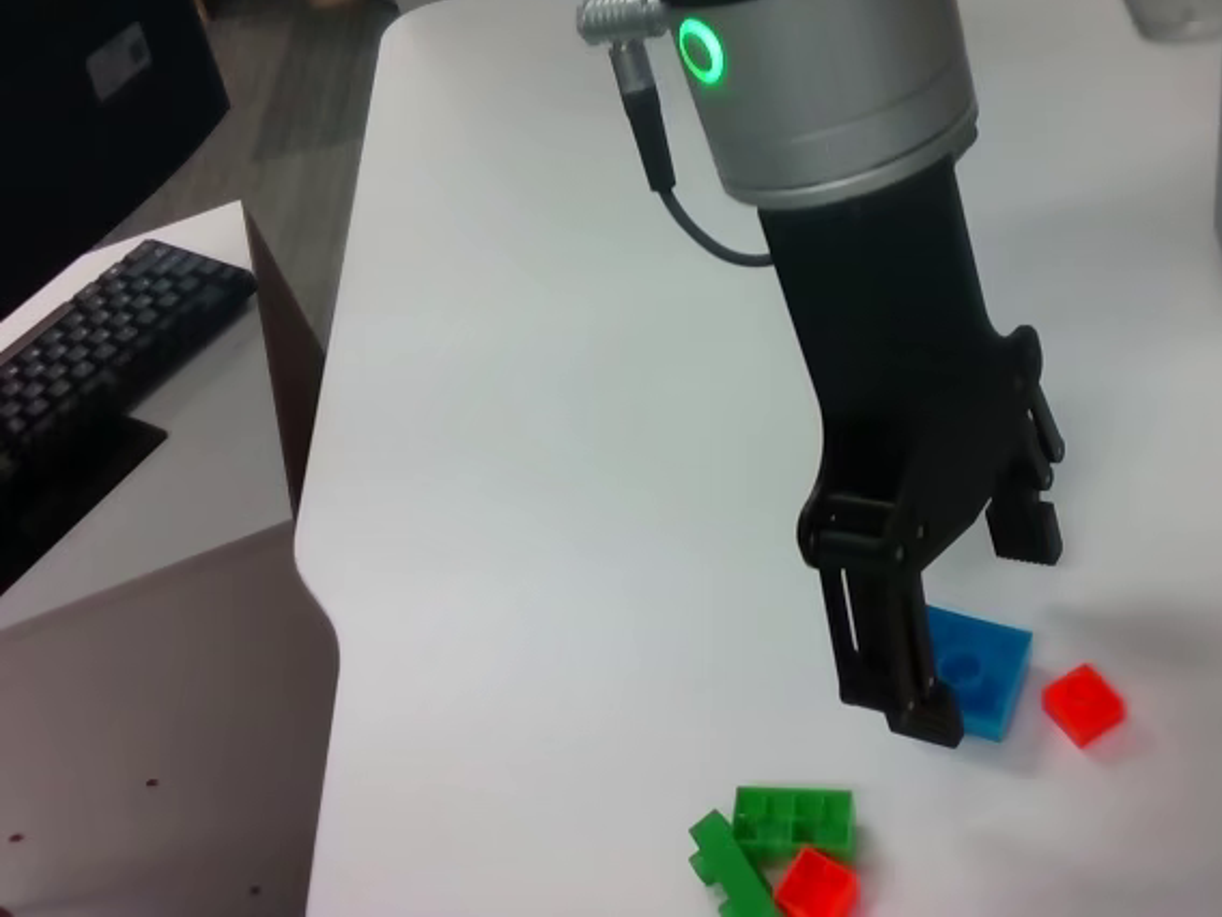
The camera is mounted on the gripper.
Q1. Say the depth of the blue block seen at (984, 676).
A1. 14 inches

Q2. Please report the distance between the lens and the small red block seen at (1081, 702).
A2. 14 inches

